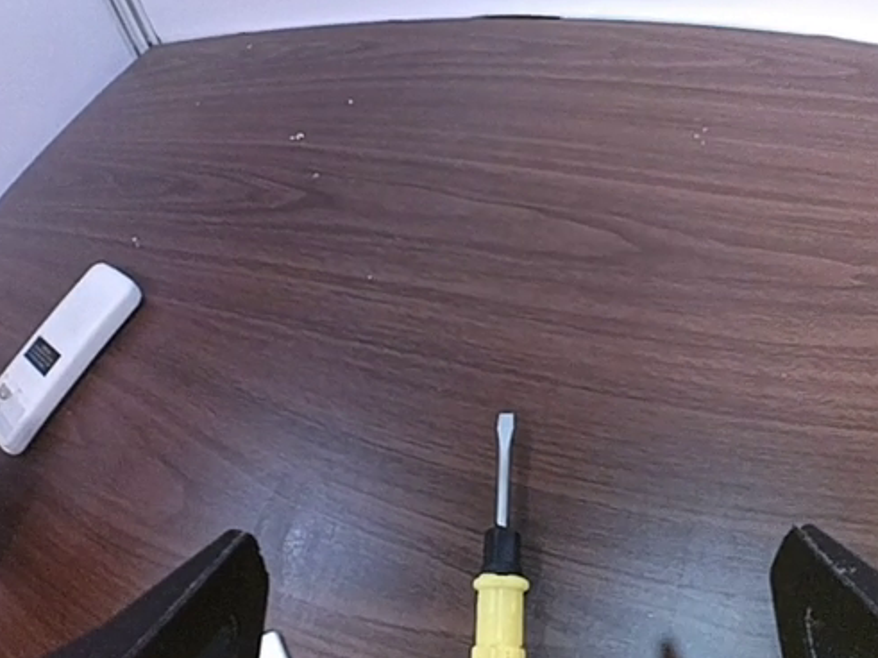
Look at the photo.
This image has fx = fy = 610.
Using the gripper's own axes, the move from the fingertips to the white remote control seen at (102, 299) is 24.9 centimetres left, 6.4 centimetres down and 20.7 centimetres forward.
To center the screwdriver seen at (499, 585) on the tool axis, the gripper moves 0.6 centimetres left and 9.1 centimetres down.
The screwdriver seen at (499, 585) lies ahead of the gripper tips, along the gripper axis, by 6.1 centimetres.
